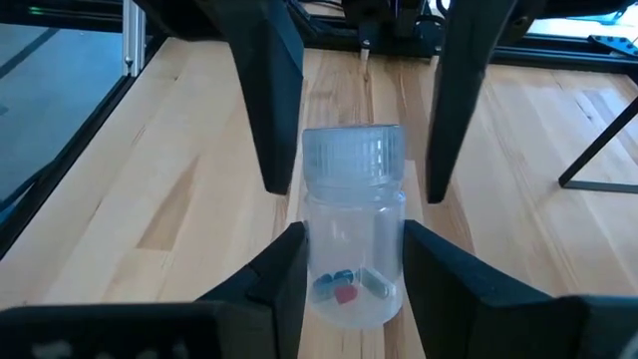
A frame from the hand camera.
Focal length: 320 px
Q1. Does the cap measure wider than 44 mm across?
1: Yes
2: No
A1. 2: No

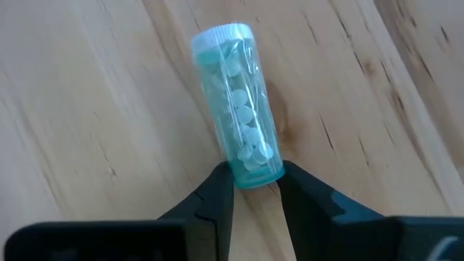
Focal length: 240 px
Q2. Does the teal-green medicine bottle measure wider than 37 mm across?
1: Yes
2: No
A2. 2: No

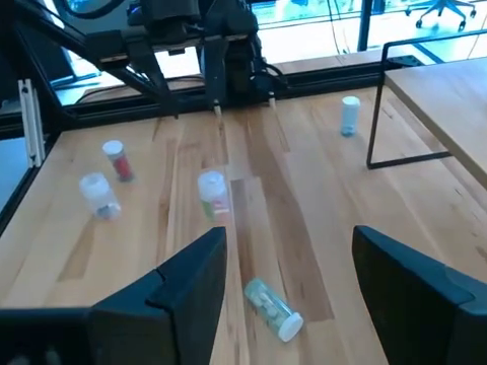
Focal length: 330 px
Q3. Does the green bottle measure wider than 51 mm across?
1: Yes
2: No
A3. 2: No

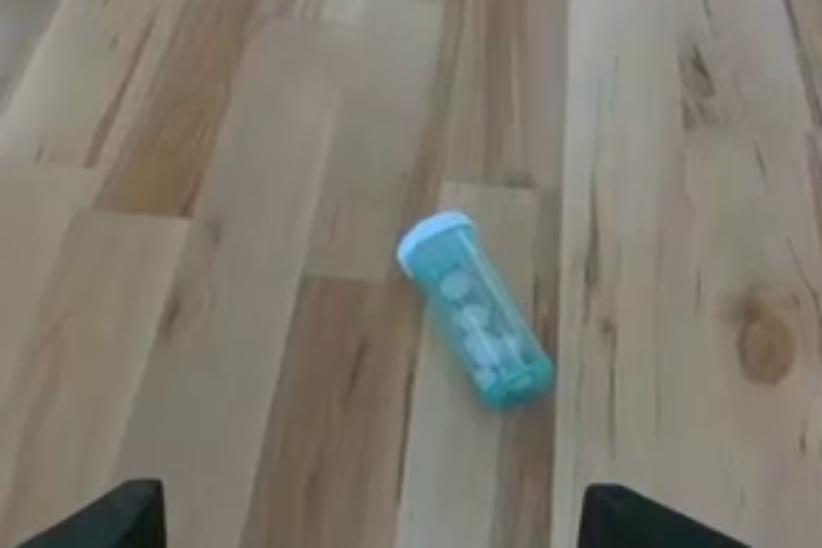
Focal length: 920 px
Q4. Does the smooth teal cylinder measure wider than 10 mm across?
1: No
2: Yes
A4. 2: Yes

